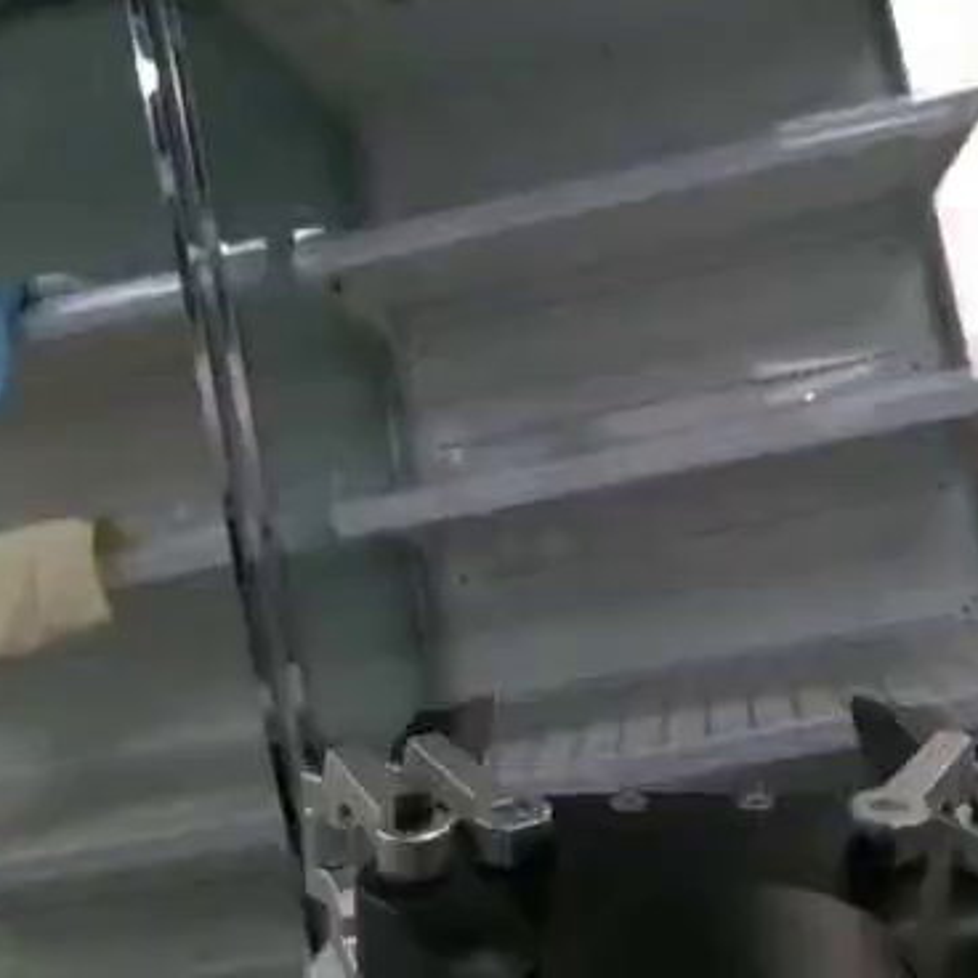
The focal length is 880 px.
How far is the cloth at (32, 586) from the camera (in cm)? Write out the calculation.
True span ~ 15.4 cm
Edge pixels: (20, 529), (45, 646)
Span in the image = sqrt((45 - 20)**2 + (646 - 529)**2) = 120 px
Distance = focal length * true span / span in the image = 880 * 15.4 / 120 = 112.9 cm
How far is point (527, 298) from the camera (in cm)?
146.8
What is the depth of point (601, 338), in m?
1.46
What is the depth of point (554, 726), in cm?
122.9
